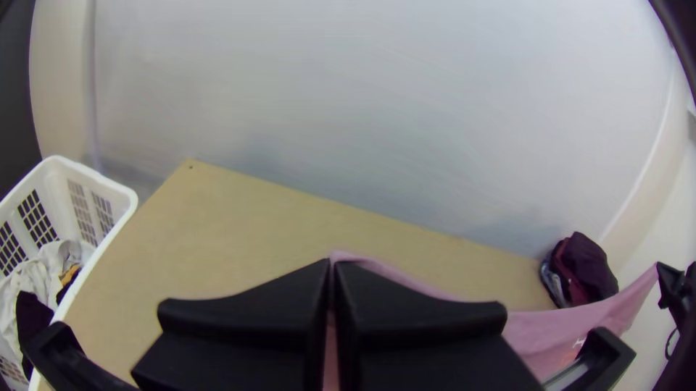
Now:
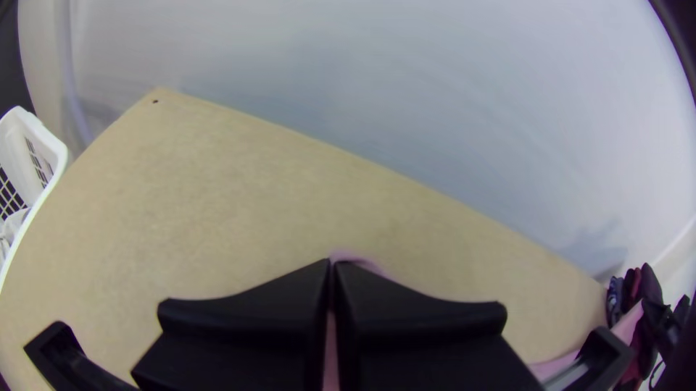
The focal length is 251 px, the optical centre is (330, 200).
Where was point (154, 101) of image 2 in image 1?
[190, 167]
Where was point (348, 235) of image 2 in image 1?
[302, 227]
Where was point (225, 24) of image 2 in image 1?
[229, 123]
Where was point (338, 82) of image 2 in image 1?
[293, 155]
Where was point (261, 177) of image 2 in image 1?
[259, 205]
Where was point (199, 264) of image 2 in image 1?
[237, 239]
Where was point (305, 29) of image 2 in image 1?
[274, 128]
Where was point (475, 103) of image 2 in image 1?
[368, 155]
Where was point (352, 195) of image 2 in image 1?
[304, 210]
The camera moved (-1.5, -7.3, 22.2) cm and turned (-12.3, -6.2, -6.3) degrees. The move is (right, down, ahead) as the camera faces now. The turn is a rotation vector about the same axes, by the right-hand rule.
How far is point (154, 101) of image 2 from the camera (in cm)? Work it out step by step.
In image 1: (190, 167)
Lens distortion: too large to triangulate
Depth by eye: about 21.8 cm
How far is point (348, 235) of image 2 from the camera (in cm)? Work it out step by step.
In image 1: (302, 227)
Lens distortion: small
Without the rotation = (302, 227) rotated by (12.3, 6.2, 6.3) degrees = (330, 171)
Shift in y = 171 - 235 = -64 px
Pixels from centre = 171 - 200 = -29 px
Depth = (focal length * move down - pixels from centre * move ahead) / shift = (251 * (-7.3) - (-29) * 22.2) / (-64) = (-1832.3 - (-643.8)) / (-64) = -1188.5 / (-64) = 18.6 cm
